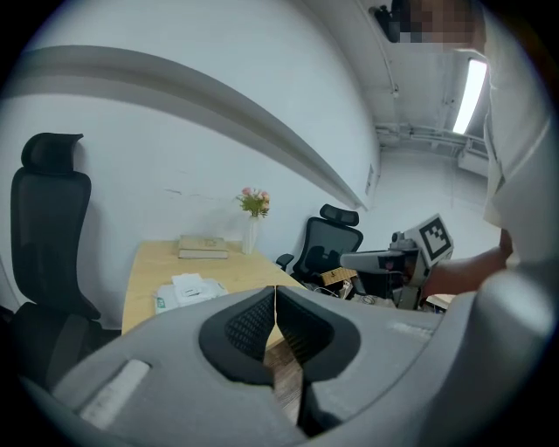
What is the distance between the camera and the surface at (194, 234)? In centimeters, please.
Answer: 63.4 cm
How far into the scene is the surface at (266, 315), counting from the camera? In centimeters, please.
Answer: 8.6 cm
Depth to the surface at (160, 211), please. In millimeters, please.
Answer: 493 mm
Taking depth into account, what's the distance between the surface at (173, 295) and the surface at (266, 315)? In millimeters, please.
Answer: 322 mm
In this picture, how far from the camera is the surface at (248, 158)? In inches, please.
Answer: 28.5 in
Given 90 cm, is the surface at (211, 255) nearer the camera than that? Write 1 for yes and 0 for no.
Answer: 1
